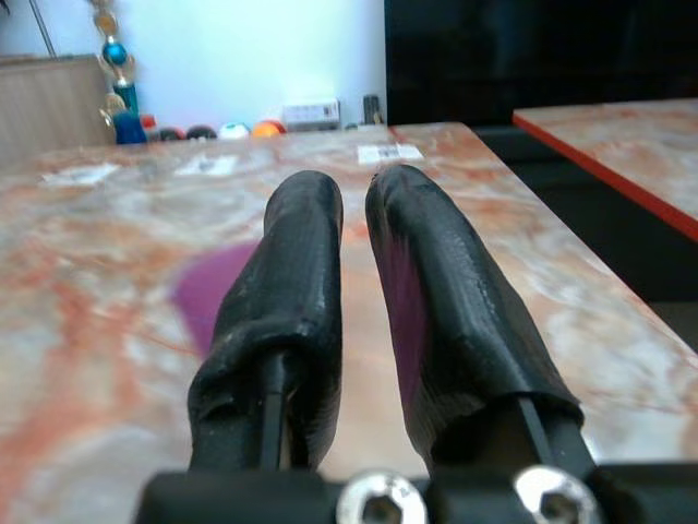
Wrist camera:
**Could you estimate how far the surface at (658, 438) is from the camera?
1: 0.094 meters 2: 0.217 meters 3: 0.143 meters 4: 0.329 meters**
2

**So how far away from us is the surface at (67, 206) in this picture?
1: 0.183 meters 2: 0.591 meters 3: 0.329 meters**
2

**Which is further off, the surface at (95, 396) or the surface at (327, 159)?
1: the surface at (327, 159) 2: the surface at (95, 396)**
1

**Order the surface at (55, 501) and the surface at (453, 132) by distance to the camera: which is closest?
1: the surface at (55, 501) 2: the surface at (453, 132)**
1

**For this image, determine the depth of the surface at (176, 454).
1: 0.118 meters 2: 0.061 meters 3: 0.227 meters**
3

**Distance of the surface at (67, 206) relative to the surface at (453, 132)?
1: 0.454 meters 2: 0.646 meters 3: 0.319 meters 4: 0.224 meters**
2

